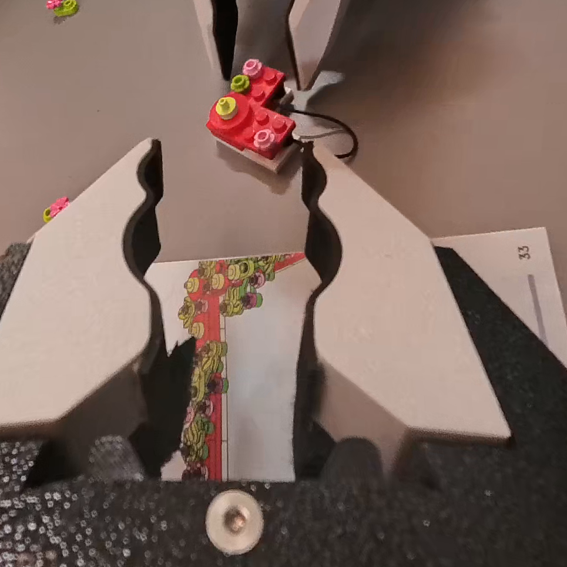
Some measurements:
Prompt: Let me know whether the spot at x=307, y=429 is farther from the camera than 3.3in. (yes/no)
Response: Yes

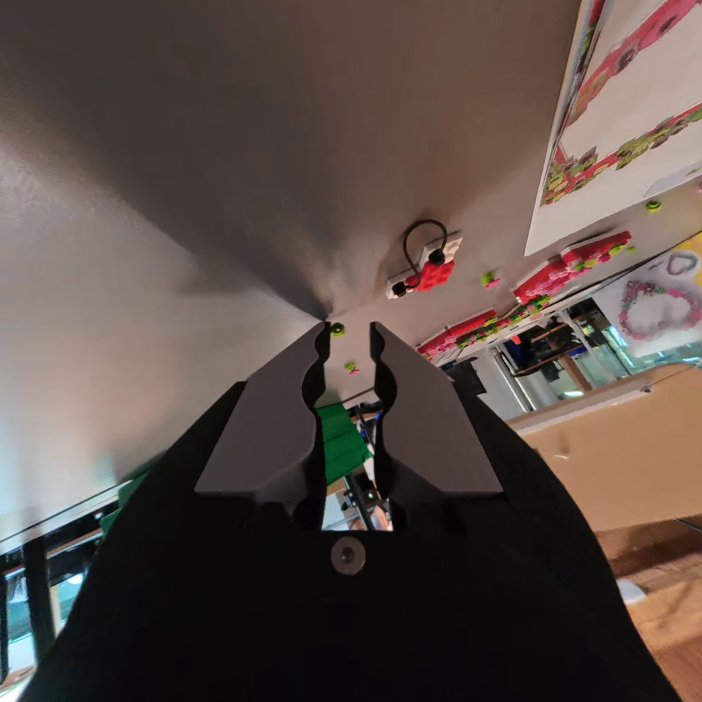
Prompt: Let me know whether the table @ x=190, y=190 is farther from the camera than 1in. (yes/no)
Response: Yes

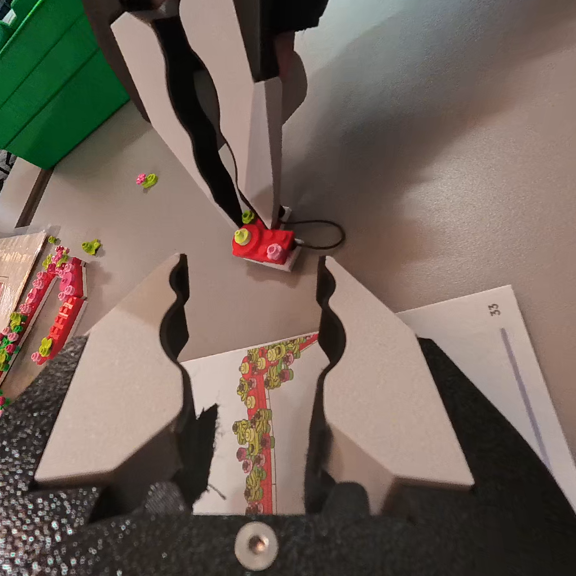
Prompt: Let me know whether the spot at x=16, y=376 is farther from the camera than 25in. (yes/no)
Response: No

